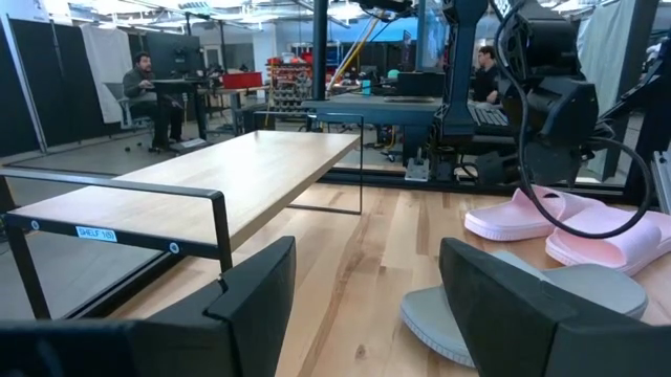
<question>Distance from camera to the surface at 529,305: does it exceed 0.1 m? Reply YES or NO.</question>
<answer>NO.</answer>
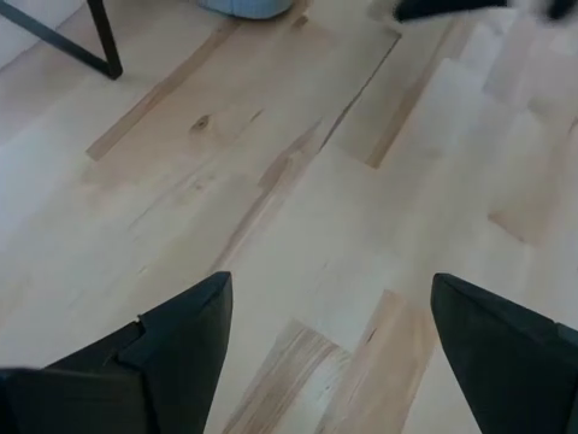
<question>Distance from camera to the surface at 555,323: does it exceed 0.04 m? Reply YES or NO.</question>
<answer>YES.</answer>
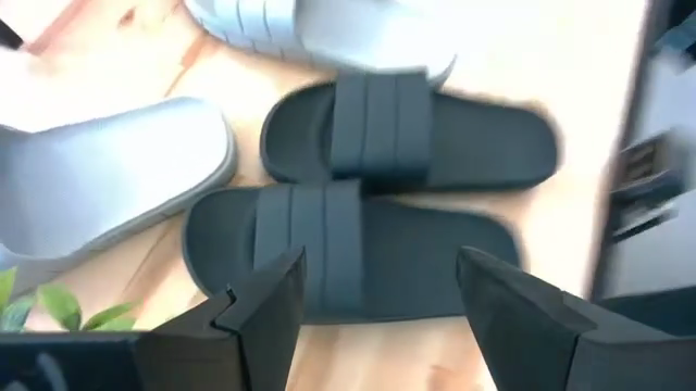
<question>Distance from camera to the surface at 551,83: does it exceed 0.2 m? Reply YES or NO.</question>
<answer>YES.</answer>
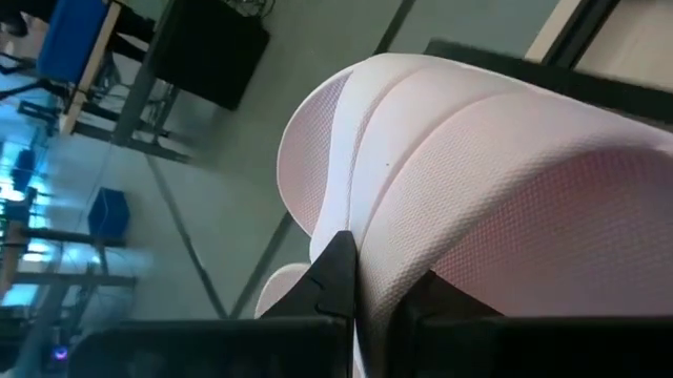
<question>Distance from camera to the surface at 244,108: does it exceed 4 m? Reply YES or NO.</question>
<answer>NO.</answer>
